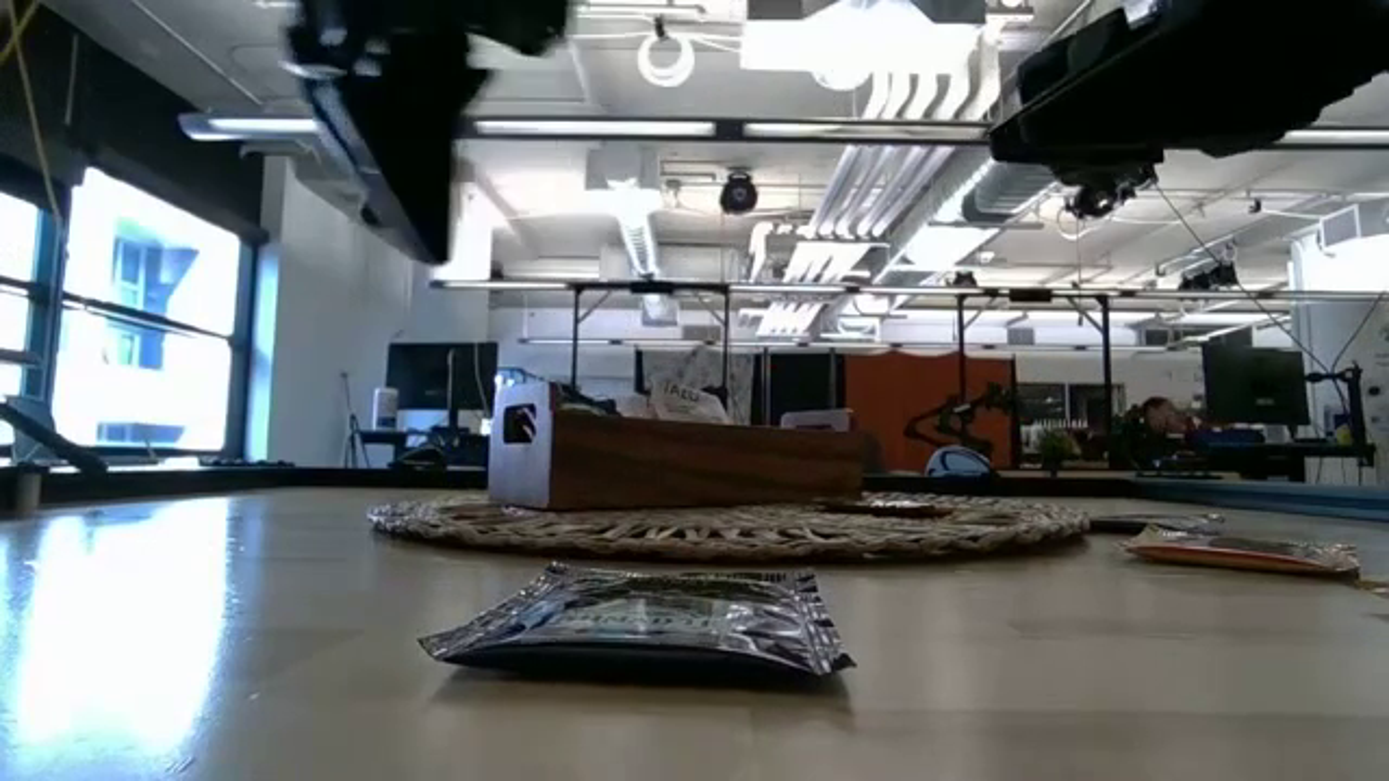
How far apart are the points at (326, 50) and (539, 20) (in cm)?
10.7
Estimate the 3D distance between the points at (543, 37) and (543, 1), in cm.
3.4
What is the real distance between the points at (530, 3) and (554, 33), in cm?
2.8
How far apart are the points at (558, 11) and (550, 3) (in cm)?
0.5
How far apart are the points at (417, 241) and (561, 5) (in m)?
0.118
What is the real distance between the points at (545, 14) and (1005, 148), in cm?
18.8
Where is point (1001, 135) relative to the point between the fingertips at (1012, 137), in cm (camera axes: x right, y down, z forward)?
0.0, -0.4, 0.8
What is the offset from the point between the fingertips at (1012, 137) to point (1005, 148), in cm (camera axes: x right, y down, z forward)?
0.2, 0.1, 0.9
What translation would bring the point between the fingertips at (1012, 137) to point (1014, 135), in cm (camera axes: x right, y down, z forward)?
0.5, -0.4, 0.9
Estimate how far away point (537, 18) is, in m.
0.298
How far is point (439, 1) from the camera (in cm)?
20.8
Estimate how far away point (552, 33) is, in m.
0.313
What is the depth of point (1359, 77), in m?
0.212
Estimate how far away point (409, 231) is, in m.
0.317
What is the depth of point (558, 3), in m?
0.291
